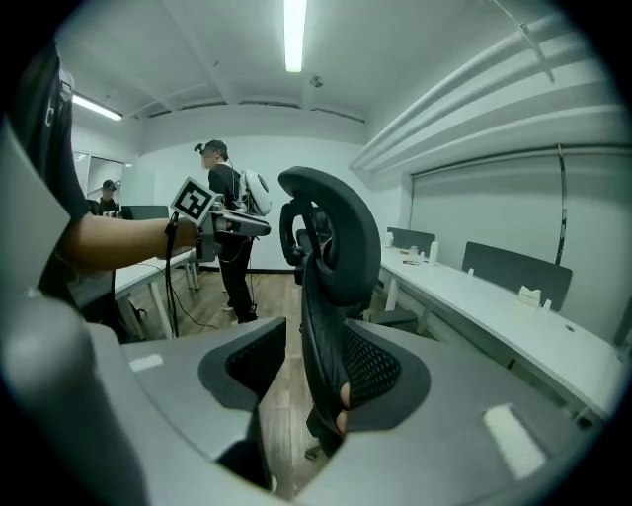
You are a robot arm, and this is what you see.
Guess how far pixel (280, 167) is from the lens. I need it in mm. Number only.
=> 2244
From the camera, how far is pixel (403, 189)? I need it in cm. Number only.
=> 178.3
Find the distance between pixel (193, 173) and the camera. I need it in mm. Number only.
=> 2005
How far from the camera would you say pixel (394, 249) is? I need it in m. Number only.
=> 1.670
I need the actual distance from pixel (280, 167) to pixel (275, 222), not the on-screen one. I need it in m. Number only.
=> 0.923
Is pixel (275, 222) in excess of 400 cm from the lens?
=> No
